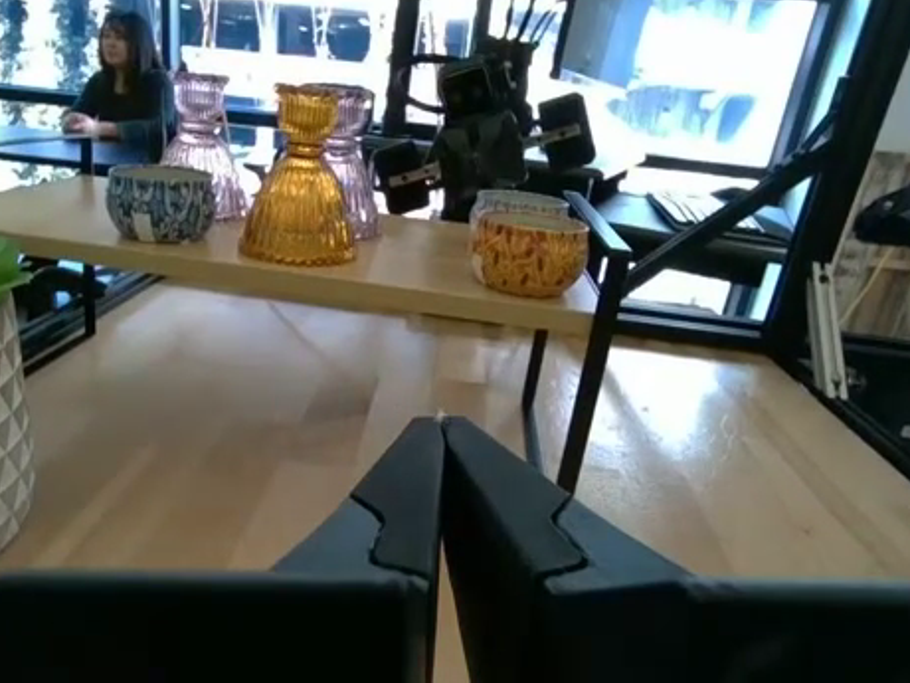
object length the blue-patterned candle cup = 2.3 in.
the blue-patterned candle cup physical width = 1.6 in.
